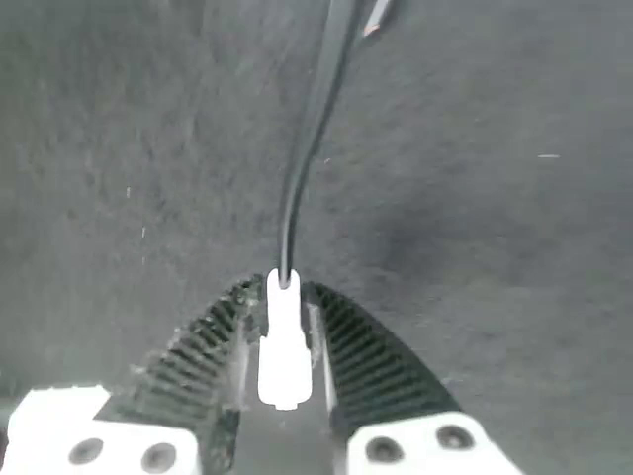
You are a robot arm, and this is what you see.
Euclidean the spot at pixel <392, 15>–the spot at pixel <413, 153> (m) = 0.042
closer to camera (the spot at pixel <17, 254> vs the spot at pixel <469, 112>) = spot at pixel <469, 112>
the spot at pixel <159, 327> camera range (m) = 0.203
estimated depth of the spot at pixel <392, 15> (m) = 0.125
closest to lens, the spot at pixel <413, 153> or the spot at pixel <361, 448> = spot at pixel <361, 448>
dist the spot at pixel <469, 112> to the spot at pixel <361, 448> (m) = 0.103
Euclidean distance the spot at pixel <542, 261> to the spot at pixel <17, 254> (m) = 0.208
